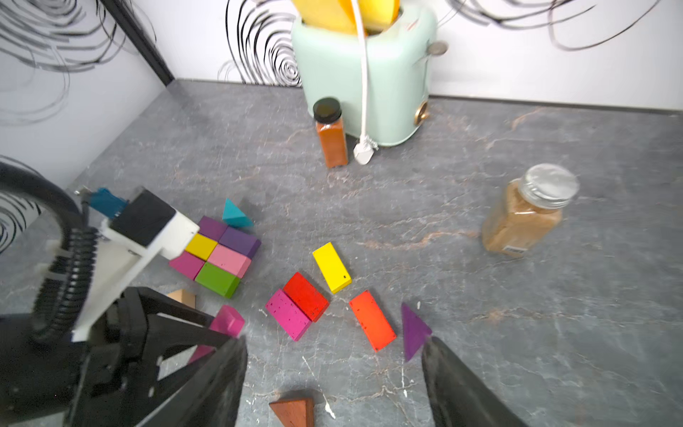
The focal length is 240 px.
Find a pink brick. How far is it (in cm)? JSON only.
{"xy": [188, 264], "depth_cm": 36.8}
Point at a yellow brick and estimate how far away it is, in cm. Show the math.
Pixel: (338, 278)
Opposite edges: (320, 248), (343, 287)
Apparent span = √((343 - 320)² + (287 - 248)²) = 45 px
Actual span ≈ 6.2 cm
Distance from the camera = focal length × actual span / apparent span = 240 × 6.2 / 45 = 33.1 cm
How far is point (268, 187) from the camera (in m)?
0.439
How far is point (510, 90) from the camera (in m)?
0.467
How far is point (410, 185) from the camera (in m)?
0.391
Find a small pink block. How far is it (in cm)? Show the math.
Pixel: (295, 322)
Opposite edges: (271, 297), (304, 332)
Apparent span = √((304 - 271)² + (332 - 297)²) = 48 px
Actual span ≈ 6.1 cm
Distance from the camera = focal length × actual span / apparent span = 240 × 6.1 / 48 = 30.5 cm
